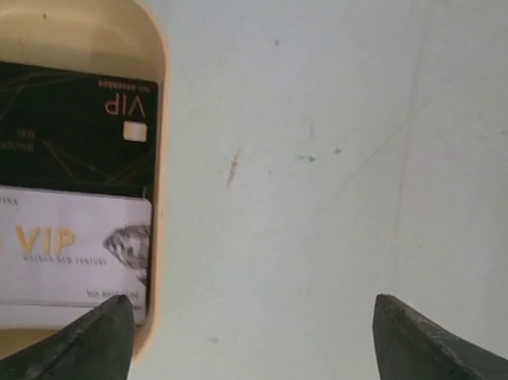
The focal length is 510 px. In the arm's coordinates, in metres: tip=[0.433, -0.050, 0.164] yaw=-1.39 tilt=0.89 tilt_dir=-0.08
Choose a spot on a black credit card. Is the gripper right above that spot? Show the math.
Black credit card: at (57, 126)
Spot straight below the gripper: (174, 267)
Error right in the image ≈ -0.061 m
Error up in the image ≈ 0.071 m
Image right, in the arm's axes = (cos(yaw), sin(yaw)) = (cos(-1.39), sin(-1.39)) = (0.180, -0.984)
Image up, in the arm's axes = (-sin(yaw), cos(yaw)) = (0.984, 0.180)
Move = error right · image right + error up · image up = -0.061 · (0.180, -0.984) + 0.071 · (0.984, 0.180) = (0.059, 0.073) m
Target = tip + move = (0.433, -0.050) + (0.059, 0.073) = (0.492, 0.023) m
Length of the move = √(0.059² + 0.073²) = 0.094 m
Lined up (within 0.02 m)? 0.094 ≥ 0.02, so no
